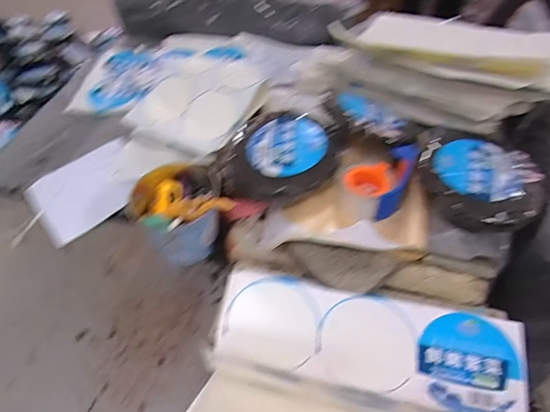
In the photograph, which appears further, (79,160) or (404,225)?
(79,160)

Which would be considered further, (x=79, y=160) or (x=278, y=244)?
(x=79, y=160)

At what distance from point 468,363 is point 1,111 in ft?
5.088

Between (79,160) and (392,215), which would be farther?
(79,160)

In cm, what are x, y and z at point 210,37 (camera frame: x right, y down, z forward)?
(-19.4, -50.5, 126.3)

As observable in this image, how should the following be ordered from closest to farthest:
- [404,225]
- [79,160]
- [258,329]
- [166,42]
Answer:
1. [258,329]
2. [404,225]
3. [79,160]
4. [166,42]

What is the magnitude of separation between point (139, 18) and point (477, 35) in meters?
0.954

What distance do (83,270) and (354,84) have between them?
68.2cm

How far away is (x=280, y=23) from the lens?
1208 millimetres

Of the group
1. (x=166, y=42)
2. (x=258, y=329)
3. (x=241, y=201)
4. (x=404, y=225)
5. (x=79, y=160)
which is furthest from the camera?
(x=166, y=42)

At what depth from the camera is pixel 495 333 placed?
611 mm

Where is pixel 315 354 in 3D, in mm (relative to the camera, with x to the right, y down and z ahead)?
(57, 213, 609)

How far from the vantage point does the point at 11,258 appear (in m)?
0.809

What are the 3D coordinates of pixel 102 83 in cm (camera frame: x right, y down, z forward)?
(-46.2, -32.8, 112.1)

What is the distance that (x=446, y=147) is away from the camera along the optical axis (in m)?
0.730

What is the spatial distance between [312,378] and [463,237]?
13.37 inches

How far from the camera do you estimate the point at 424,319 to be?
2.082 feet

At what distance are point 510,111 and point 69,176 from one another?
2.979ft

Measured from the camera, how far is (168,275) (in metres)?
0.771

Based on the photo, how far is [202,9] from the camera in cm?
126.8

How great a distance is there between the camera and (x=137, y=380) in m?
0.653

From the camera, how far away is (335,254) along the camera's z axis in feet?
2.292

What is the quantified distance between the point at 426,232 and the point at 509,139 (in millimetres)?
389
